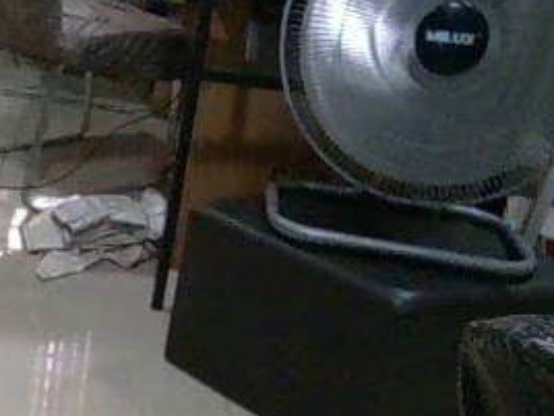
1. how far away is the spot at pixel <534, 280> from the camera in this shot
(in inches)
52.2 in
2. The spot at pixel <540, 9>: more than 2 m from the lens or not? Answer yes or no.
no
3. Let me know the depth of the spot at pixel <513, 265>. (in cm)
130.5 cm
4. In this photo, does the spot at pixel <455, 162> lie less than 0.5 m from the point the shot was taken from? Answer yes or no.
no
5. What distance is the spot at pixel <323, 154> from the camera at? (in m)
1.287 m
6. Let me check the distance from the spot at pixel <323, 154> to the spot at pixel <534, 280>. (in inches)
14.2 in
